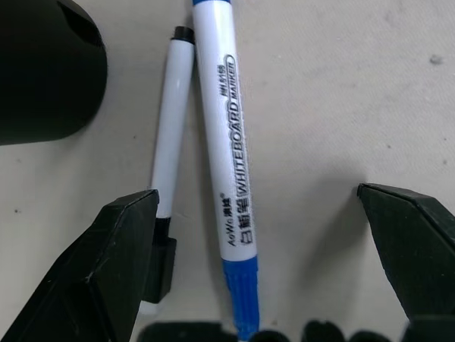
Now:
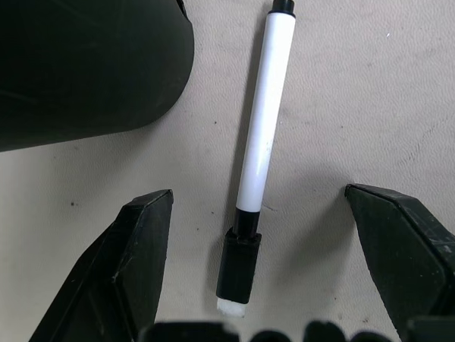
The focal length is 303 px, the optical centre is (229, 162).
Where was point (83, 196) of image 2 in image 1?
[25, 204]
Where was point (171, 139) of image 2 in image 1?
[98, 152]
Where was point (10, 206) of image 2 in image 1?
out of view
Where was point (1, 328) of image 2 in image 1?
out of view
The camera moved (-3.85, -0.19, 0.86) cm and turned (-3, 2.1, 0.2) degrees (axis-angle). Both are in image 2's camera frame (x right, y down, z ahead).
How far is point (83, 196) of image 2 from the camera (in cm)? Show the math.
In image 1: (25, 204)
Lens distortion: small
With the camera's turn undone = (25, 204) rotated by (3, -2.1, -0.2) degrees = (10, 190)
Parallax in x = 10 - 83 = -73 px
Pixels from centre = 10 - 229 = -219 px
Depth = (focal length * move right - pixels from centre * move ahead) / parallax = (303 * (-3.85) - (-219) * 0.86) / (-73) = (-1166.55 - (-188.34)) / (-73) = -978.21 / (-73) = 13.4 cm
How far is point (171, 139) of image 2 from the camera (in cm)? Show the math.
In image 1: (98, 152)
Lens distortion: small
With the camera's turn undone = (98, 152) rotated by (3, -2.1, -0.2) degrees = (84, 136)
Parallax in x = 84 - 171 = -87 px
Pixels from centre = 84 - 229 = -145 px
Depth = (focal length * move right - pixels from centre * move ahead) / parallax = (303 * (-3.85) - (-145) * 0.86) / (-87) = (-1166.55 - (-124.7)) / (-87) = -1041.85 / (-87) = 12.0 cm
